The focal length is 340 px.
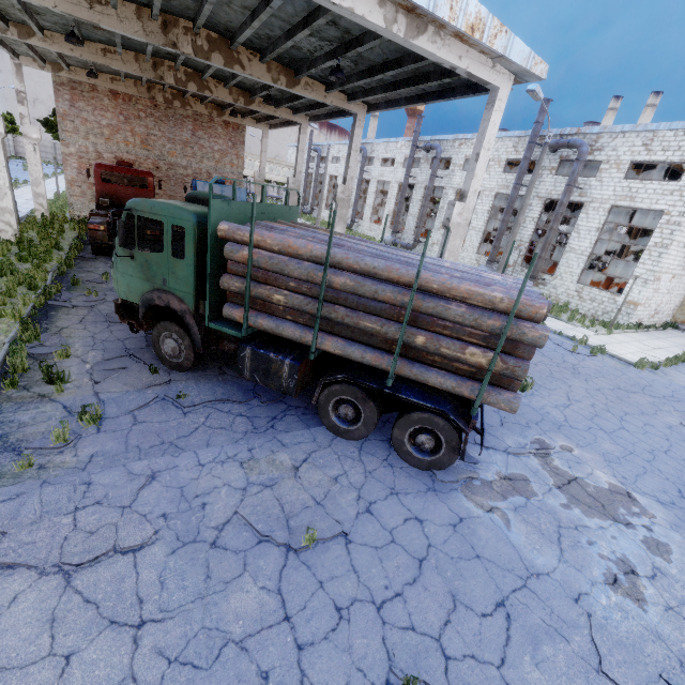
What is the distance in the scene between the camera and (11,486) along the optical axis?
15.7 ft

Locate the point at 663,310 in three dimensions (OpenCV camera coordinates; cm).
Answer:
(2167, -213, 2316)

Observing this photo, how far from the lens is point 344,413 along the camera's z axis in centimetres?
676

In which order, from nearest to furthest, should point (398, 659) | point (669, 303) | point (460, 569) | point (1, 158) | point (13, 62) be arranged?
point (398, 659), point (460, 569), point (1, 158), point (13, 62), point (669, 303)

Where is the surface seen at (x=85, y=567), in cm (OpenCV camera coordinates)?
(-302, 264, 402)

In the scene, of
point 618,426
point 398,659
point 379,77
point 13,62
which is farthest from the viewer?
point 13,62

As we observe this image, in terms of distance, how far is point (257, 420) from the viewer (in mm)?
7027

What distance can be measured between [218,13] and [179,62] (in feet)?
19.9

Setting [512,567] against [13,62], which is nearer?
[512,567]

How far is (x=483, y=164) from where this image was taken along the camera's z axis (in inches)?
368

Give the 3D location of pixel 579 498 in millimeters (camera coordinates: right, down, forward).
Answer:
(4580, 3009, 6617)

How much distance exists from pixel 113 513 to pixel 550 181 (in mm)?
30734

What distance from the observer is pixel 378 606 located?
166 inches

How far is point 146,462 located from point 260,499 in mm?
1985

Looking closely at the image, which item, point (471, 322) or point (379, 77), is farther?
point (379, 77)

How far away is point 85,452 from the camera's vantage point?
553 centimetres

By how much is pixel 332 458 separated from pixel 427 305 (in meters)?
3.32

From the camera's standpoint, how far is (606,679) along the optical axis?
155 inches

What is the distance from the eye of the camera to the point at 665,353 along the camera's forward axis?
17.7m

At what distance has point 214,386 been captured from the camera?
305 inches

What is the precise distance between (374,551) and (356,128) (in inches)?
594

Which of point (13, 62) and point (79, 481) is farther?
point (13, 62)

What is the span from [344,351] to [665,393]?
1356 cm
